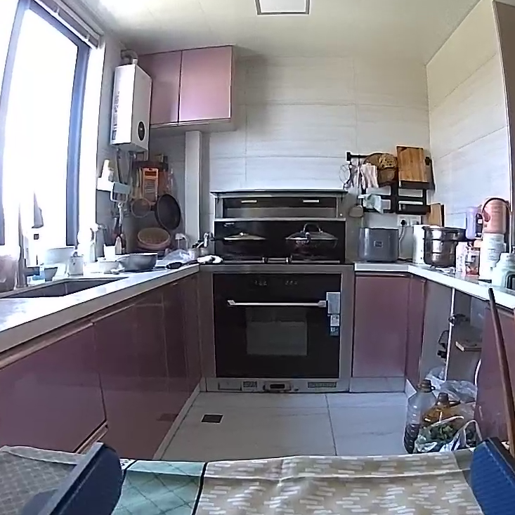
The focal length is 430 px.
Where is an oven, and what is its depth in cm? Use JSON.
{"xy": [282, 324], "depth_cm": 256.3}
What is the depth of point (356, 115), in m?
2.831
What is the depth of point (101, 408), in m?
1.188
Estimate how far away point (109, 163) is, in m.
2.248
